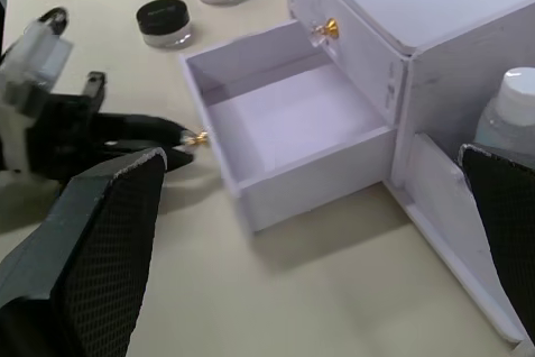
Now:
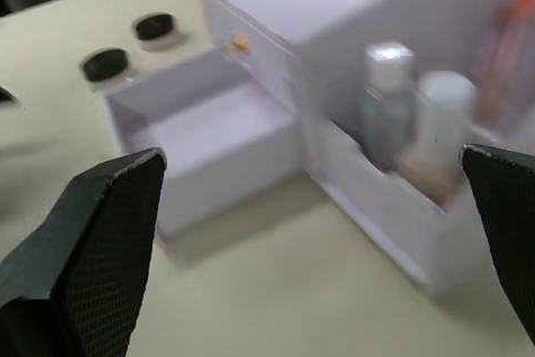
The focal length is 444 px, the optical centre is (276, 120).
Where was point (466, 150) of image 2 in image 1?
on the gripper
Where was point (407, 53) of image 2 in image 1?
out of view
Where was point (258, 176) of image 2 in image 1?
[332, 181]
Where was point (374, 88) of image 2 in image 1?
[499, 117]
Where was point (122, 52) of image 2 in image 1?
[183, 5]
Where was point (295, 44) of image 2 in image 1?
[411, 48]
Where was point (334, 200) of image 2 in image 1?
[417, 225]
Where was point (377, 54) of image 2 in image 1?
[517, 83]
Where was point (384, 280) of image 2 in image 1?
[466, 328]
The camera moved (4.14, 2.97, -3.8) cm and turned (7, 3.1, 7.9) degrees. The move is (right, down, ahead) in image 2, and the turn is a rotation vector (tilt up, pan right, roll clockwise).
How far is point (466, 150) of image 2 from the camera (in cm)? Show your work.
Match in image 1: it moves with the camera, so can't triangulate
Depth by eye ≈ 9.1 cm
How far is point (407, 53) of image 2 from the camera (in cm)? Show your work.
Match in image 1: out of view, so can't triangulate
Depth by eye ≈ 24.3 cm
